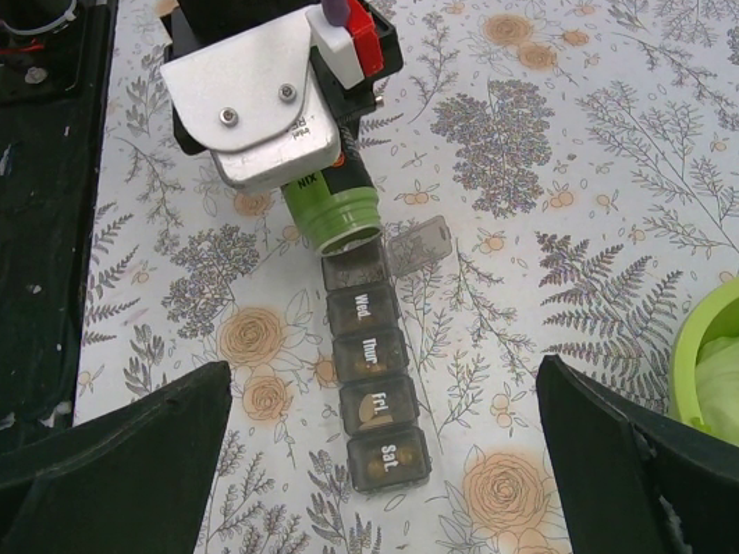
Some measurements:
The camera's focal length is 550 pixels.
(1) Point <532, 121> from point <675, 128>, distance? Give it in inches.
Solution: My estimate is 3.9 in.
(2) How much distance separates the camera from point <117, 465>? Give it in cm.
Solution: The camera is 8.9 cm from point <117, 465>.
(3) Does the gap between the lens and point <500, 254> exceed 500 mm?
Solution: Nope
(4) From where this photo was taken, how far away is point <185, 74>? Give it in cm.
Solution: Maybe 17.6 cm.
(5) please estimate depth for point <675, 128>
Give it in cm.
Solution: Around 38.3 cm.
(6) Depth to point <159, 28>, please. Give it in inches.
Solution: The camera is 19.9 in from point <159, 28>.
